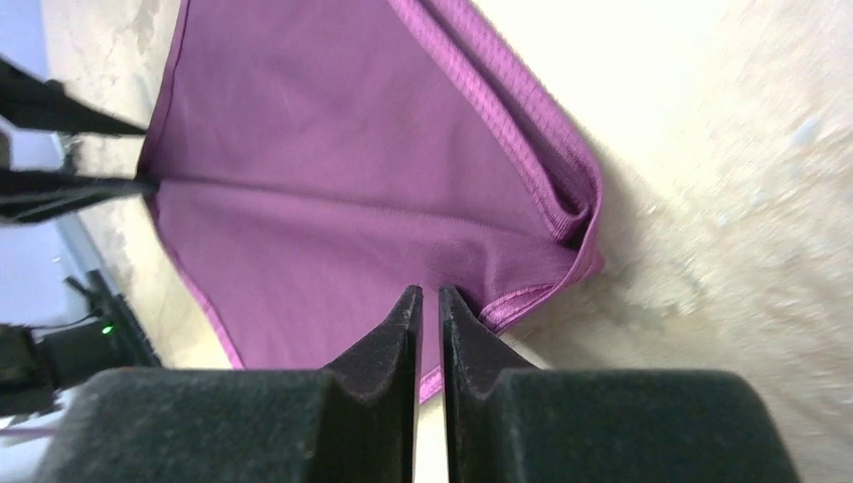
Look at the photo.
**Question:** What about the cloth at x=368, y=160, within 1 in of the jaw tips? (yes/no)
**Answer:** no

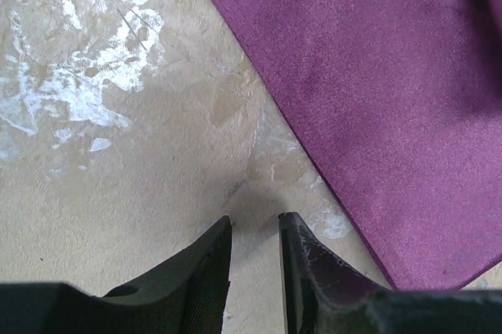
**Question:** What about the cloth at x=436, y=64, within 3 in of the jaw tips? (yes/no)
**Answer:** no

